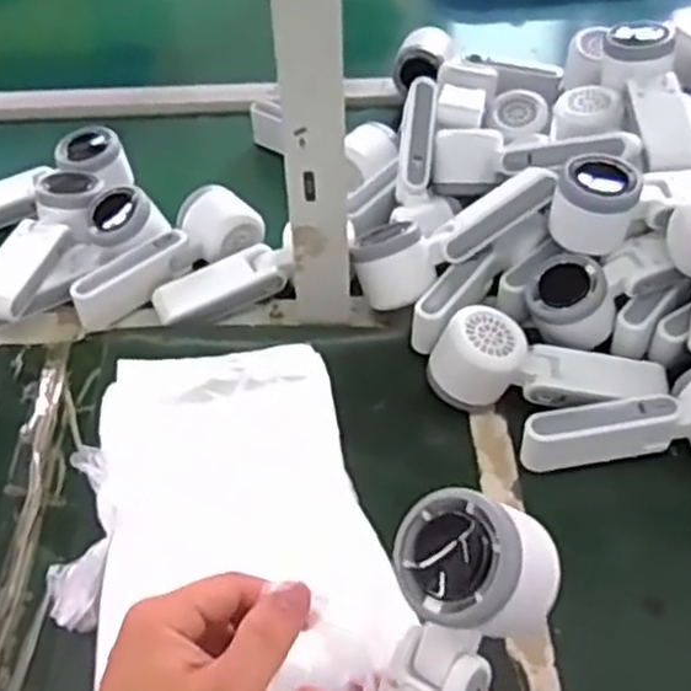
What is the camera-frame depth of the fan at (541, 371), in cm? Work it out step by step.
Edges: (427, 375), (663, 367)
Actual span parallel to the image plane ≈ 17.0 cm
Span in the image = sqrt((663 - 427)^2 + (375 - 367)^2) = 236 px
Focal length ≈ 870 px
Distance from the camera = focal length * actual span / span in the image = 870 * 17.0 / 236 = 62.7 cm
